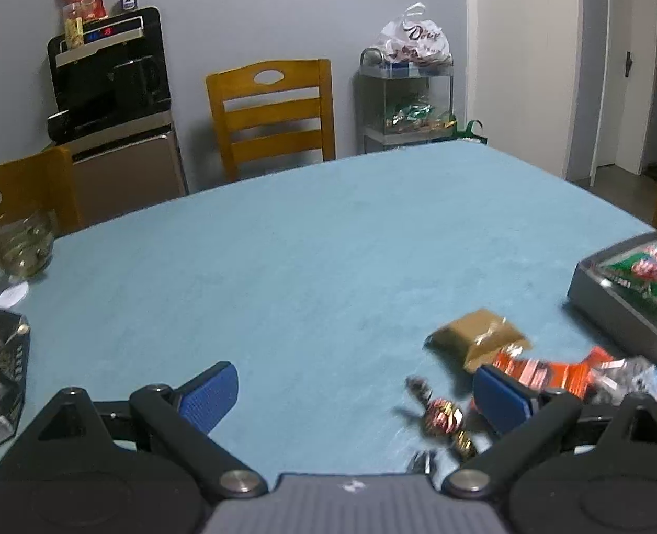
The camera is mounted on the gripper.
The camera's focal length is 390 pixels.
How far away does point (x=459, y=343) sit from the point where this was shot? Estimated at 27.8 centimetres.
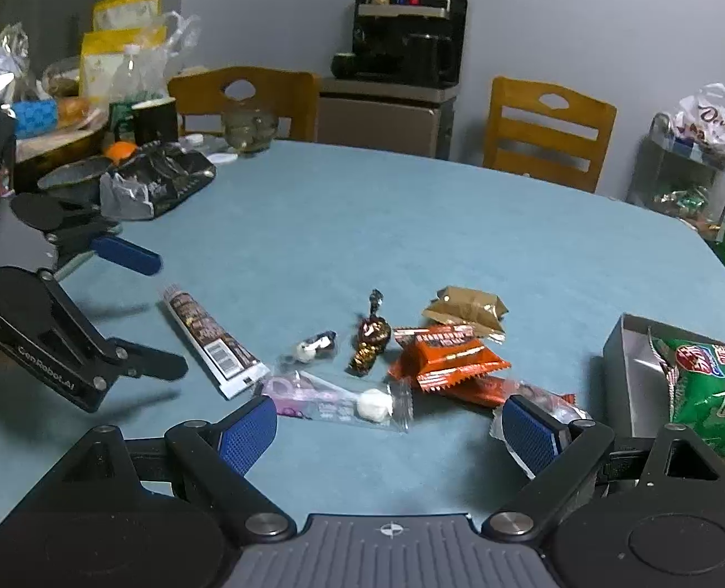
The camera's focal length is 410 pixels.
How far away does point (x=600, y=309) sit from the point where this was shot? Estimated at 36.0 centimetres.
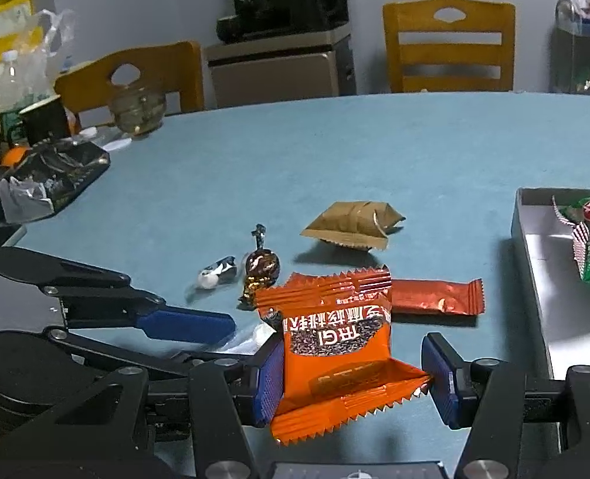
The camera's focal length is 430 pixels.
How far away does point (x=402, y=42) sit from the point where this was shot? Estimated at 138.2 centimetres.
